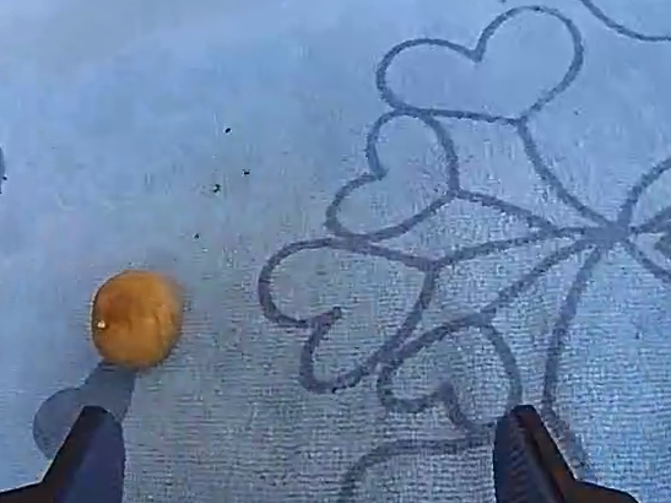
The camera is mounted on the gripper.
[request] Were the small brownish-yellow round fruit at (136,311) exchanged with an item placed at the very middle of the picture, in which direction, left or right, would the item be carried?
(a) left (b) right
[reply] a
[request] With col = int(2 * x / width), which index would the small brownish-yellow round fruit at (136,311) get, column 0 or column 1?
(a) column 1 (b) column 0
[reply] b
